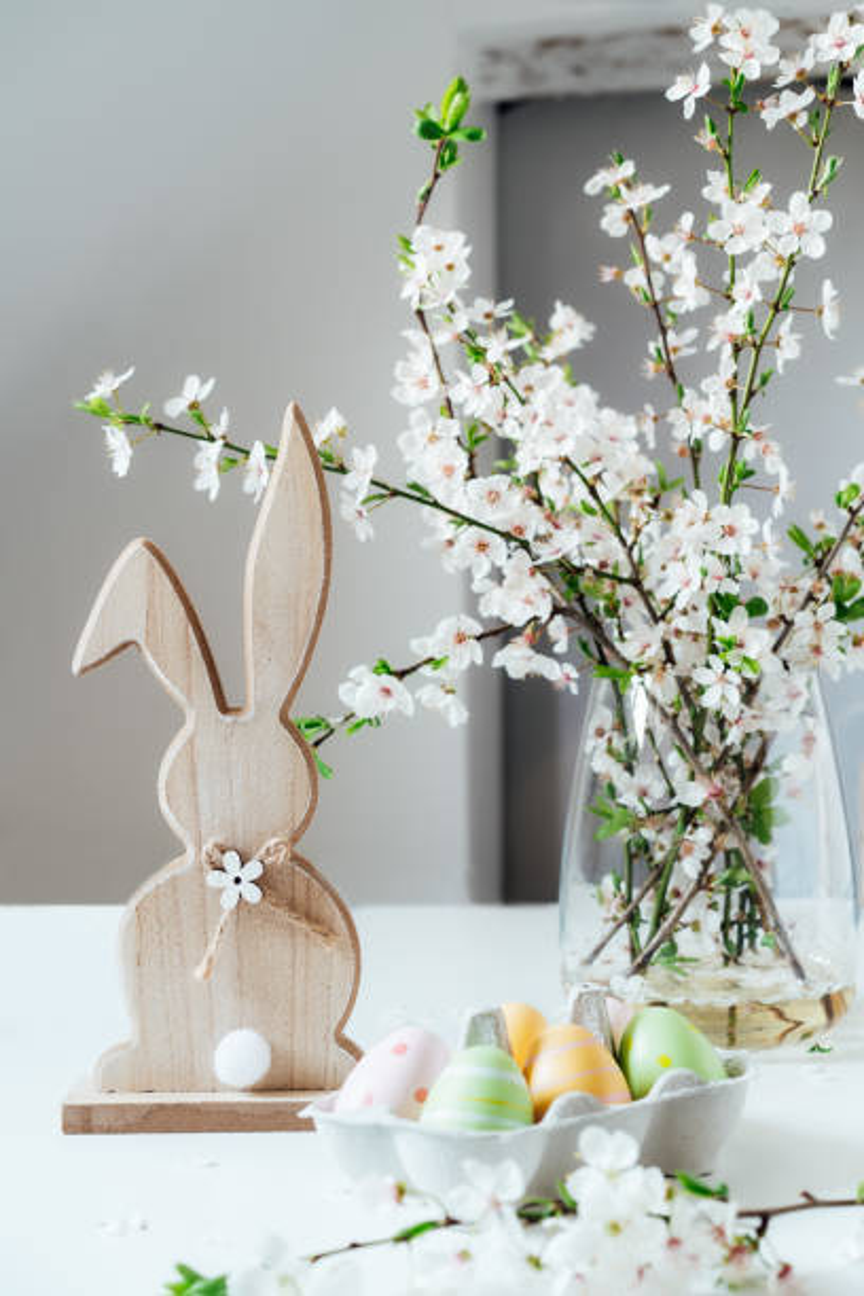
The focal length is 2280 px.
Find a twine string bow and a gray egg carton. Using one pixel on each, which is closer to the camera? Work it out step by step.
Twine string bow: at (250, 894), depth ≈ 93.9 cm
Gray egg carton: at (543, 1144), depth ≈ 79.7 cm
Depths: 79.7 < 93.9
Closer to the camera: gray egg carton
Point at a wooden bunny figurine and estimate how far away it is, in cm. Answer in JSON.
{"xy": [231, 837], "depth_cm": 95.2}
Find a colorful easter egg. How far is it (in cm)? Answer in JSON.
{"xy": [394, 1074], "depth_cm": 84.5}
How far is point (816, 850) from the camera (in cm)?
104.3
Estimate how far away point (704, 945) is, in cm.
103.5
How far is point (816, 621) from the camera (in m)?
1.009
